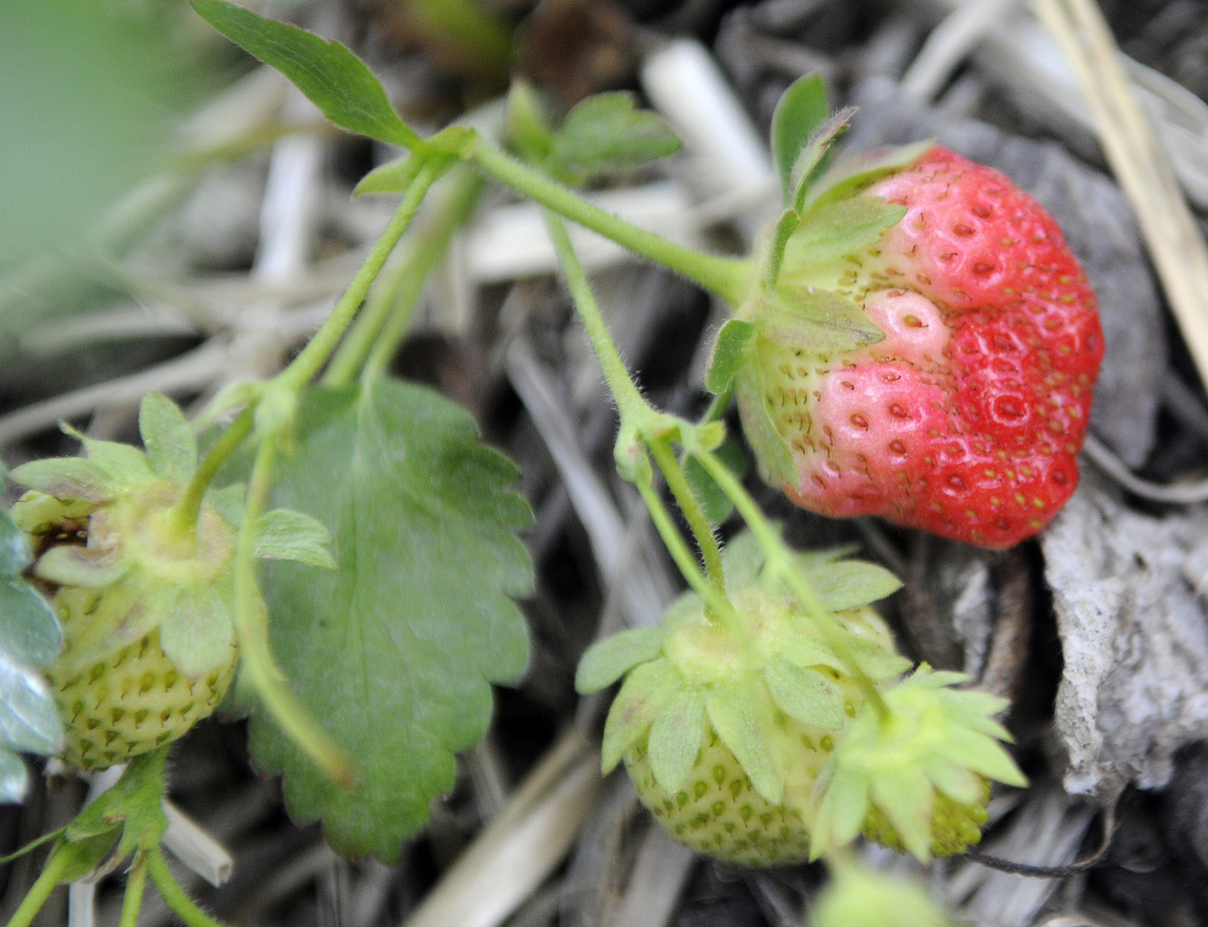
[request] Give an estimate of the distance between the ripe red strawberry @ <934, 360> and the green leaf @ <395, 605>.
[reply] 4.7 cm
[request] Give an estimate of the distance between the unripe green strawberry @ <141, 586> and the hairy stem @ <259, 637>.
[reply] 1.0 cm
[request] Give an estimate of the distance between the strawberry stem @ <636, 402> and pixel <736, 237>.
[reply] 5.3 cm
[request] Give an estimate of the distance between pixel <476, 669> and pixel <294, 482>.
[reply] 2.2 cm
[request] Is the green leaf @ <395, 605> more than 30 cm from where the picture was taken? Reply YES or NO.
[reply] NO
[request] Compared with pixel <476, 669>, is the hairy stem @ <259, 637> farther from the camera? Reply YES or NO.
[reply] NO
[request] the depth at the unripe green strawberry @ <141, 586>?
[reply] 11.4 cm
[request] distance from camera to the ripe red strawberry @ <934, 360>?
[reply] 12.5 cm
